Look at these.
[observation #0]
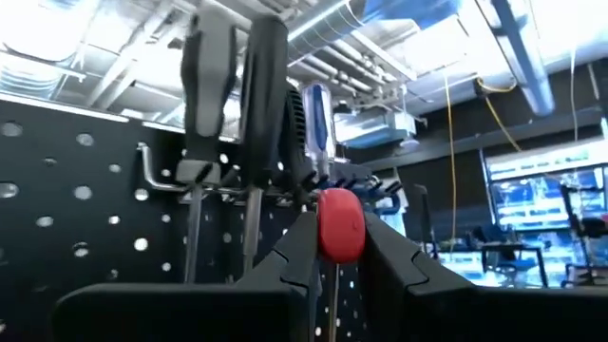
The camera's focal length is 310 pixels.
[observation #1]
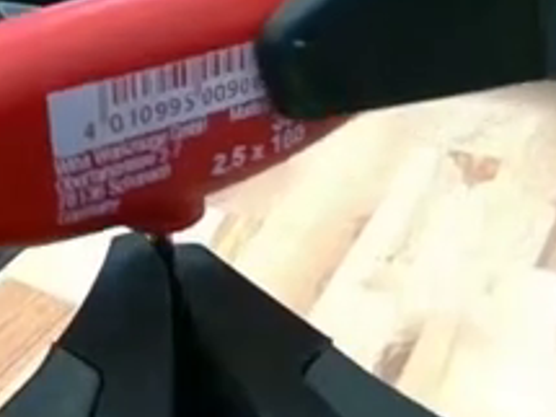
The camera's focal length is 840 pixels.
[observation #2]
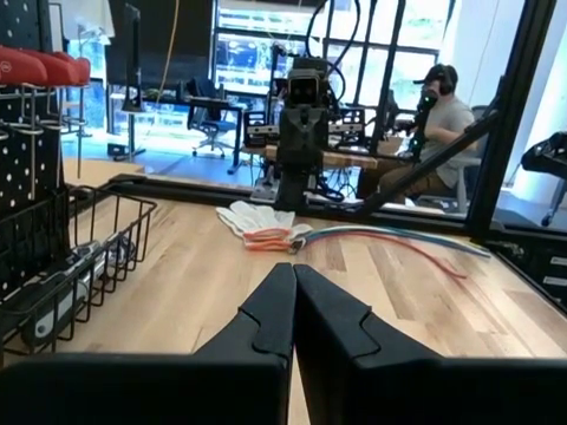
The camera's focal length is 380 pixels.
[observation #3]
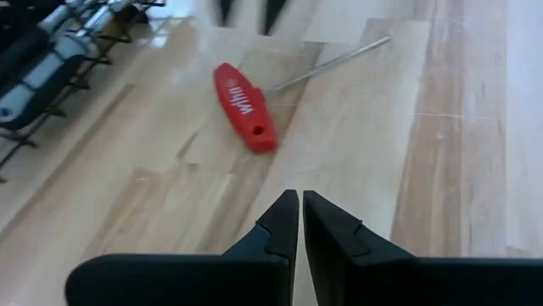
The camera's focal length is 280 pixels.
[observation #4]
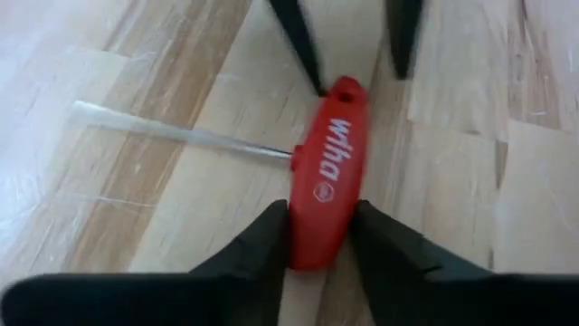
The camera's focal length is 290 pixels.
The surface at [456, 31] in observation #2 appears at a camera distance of 3.25 m.
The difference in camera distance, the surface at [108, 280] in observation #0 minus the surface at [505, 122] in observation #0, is -3.93 m.
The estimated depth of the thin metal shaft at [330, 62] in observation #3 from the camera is 0.19 m.
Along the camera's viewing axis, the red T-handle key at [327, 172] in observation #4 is 0.10 m out.
